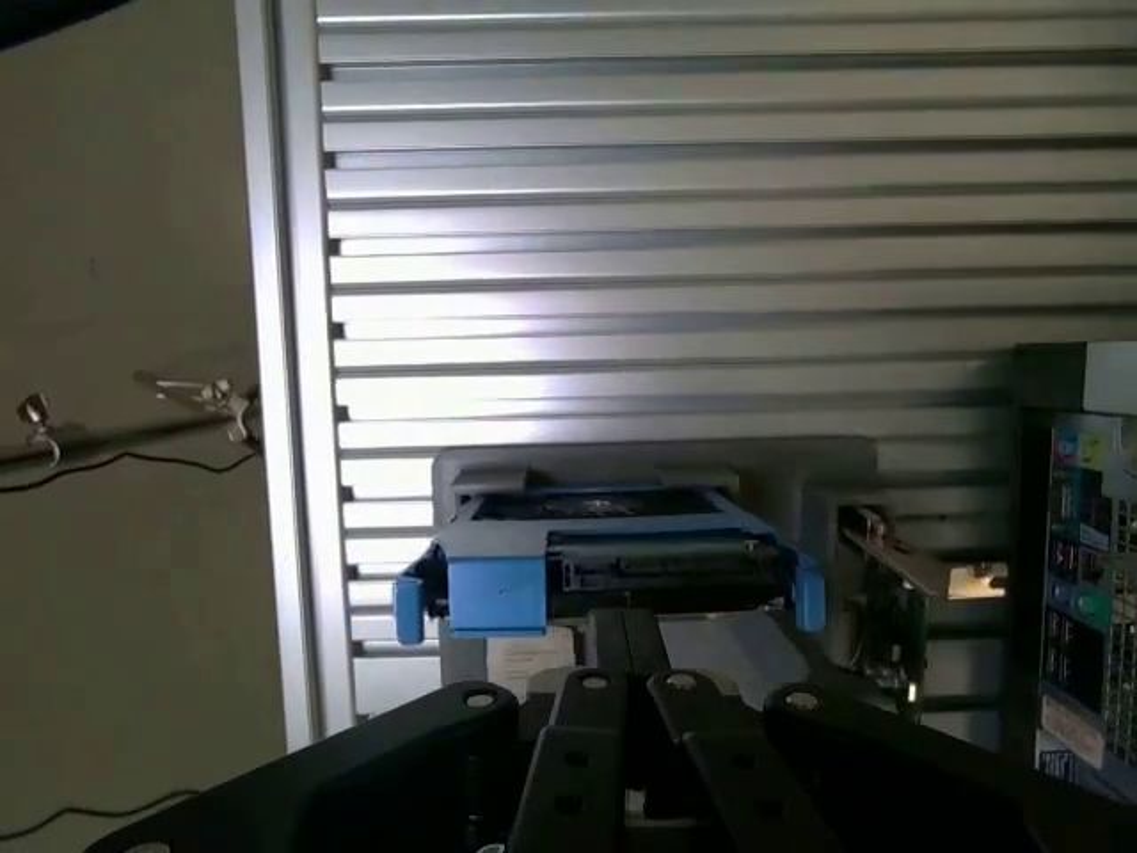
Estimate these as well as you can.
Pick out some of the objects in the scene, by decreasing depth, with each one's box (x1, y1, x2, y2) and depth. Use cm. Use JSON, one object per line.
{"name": "metal clamp", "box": [135, 371, 261, 450], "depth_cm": 82.0}
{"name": "metal clamp", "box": [16, 393, 62, 467], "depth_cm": 52.2}
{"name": "desktop computer tower", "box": [1004, 341, 1137, 803], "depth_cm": 32.0}
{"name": "metal bracket", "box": [840, 506, 1007, 601], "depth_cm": 29.4}
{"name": "blue hard drive caddy", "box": [394, 487, 826, 645], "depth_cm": 18.6}

